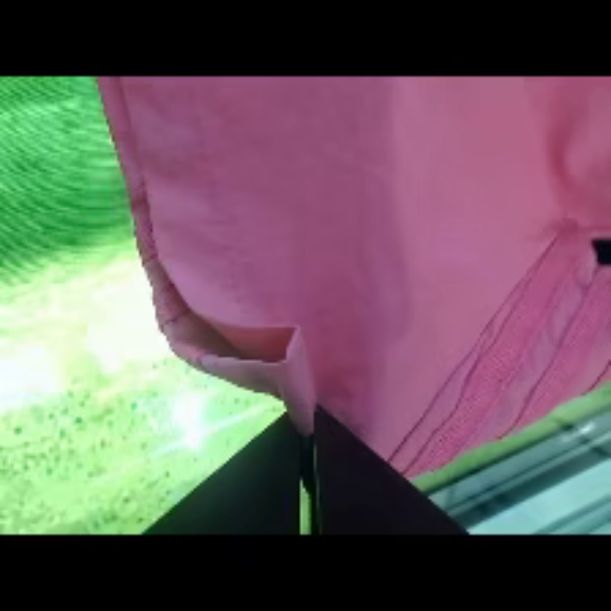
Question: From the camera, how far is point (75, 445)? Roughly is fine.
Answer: 0.22 m.

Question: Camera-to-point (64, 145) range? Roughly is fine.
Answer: 0.20 m.

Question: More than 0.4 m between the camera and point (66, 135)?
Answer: No.

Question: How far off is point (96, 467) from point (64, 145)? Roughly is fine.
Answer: 0.11 m.

